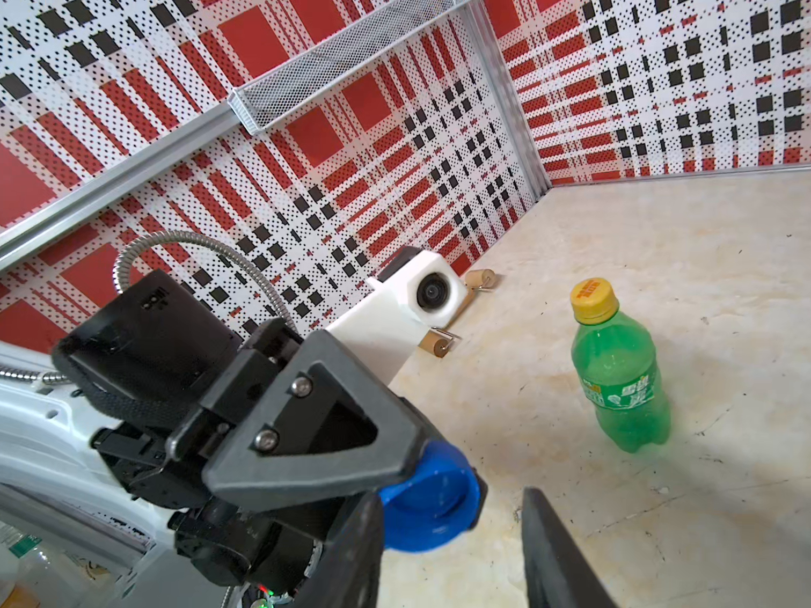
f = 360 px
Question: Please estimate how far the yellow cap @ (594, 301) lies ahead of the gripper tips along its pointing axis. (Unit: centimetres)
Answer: 16.9 centimeters

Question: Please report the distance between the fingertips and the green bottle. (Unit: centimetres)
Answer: 21.1 centimeters

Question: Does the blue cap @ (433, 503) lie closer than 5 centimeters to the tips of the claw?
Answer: yes

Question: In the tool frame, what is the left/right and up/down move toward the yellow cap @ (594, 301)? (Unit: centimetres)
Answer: 9.8 centimeters right, 2.0 centimeters down

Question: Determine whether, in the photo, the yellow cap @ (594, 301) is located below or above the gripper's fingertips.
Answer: above

